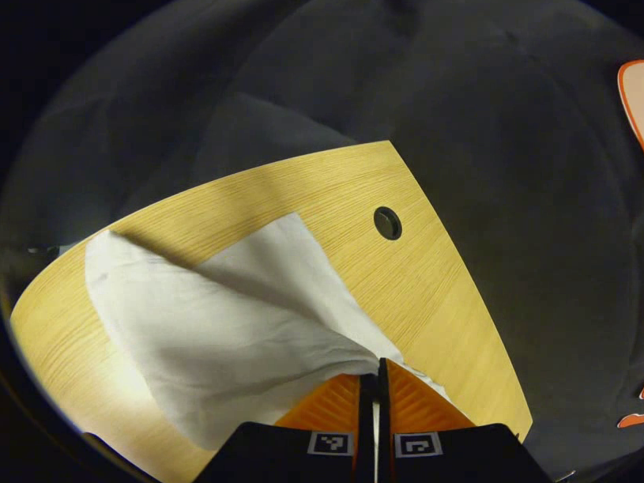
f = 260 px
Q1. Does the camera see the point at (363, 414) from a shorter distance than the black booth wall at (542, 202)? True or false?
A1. true

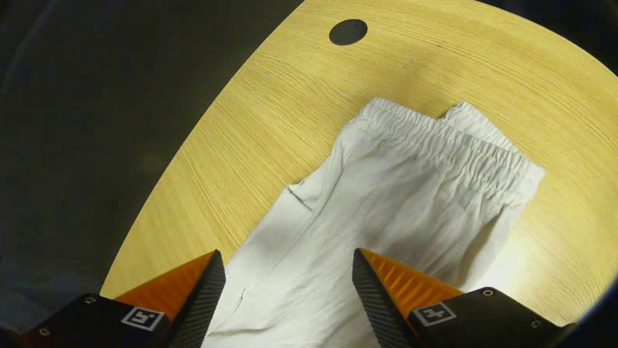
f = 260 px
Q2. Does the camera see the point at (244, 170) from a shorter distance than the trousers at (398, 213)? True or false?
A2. false

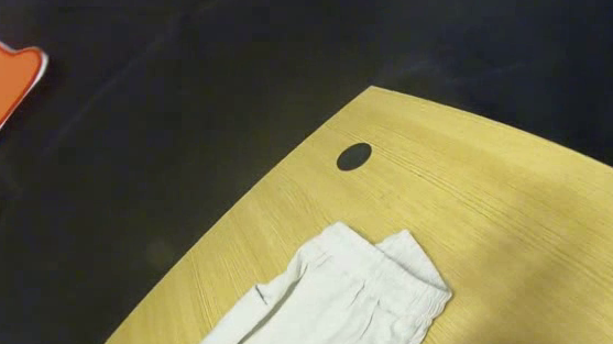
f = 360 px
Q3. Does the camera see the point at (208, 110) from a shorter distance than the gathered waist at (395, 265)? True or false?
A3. false

